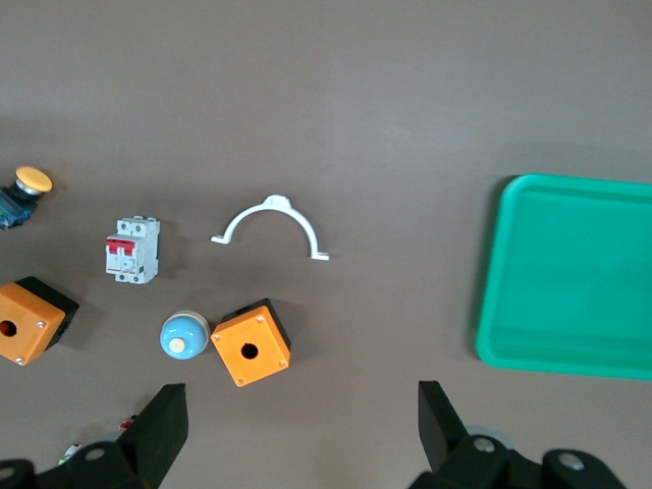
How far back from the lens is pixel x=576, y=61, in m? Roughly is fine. 0.49m
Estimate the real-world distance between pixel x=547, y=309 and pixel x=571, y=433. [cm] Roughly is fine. 21cm
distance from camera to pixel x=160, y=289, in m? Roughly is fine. 0.54m
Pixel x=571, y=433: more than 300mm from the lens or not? yep
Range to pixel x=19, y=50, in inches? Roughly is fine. 19in
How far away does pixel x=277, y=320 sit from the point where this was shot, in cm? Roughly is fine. 54cm
